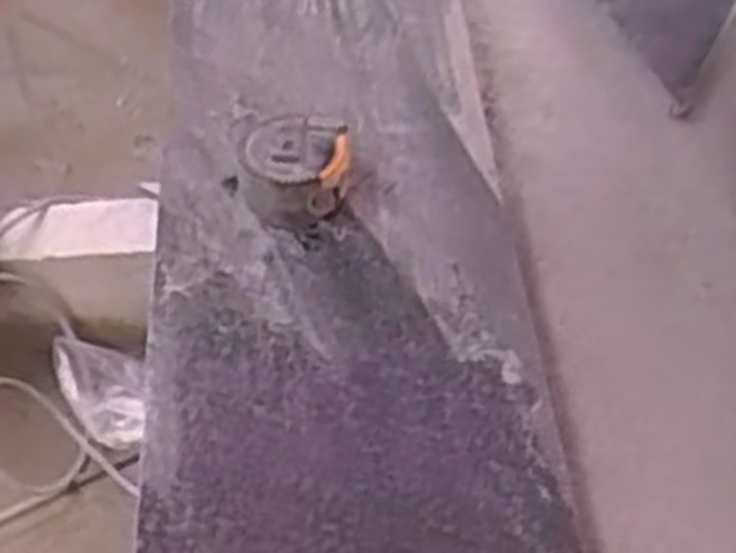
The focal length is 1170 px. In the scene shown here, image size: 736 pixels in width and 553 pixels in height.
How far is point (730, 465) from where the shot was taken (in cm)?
64.7

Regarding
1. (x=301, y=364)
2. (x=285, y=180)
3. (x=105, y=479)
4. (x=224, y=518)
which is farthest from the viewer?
(x=105, y=479)

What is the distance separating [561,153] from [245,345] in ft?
1.058

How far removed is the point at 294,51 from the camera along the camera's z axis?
2.998 feet

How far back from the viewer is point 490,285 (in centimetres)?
70.8

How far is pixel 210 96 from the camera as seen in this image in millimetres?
879

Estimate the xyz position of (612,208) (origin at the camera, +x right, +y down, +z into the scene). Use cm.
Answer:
(17.3, -4.8, 82.7)

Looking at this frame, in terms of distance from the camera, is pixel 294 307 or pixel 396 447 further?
pixel 294 307

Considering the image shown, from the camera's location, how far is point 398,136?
813 millimetres

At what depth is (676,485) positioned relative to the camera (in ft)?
2.123

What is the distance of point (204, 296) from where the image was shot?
0.707 meters

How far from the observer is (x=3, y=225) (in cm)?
165.8

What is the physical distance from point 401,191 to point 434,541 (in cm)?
26.8

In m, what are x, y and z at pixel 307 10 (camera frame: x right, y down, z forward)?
(-0.048, -0.211, 0.940)

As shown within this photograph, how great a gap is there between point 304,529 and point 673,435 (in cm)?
22.7

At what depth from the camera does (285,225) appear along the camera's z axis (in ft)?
2.426

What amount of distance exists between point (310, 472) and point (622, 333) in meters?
0.234

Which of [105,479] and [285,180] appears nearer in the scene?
[285,180]

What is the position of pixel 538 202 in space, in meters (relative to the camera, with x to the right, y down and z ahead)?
(0.121, -0.053, 0.836)

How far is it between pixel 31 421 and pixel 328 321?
1.020 m

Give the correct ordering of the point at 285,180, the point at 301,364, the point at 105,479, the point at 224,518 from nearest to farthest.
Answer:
the point at 224,518 → the point at 301,364 → the point at 285,180 → the point at 105,479

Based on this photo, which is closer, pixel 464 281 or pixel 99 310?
pixel 464 281

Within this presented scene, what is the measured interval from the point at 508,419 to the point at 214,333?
181 mm
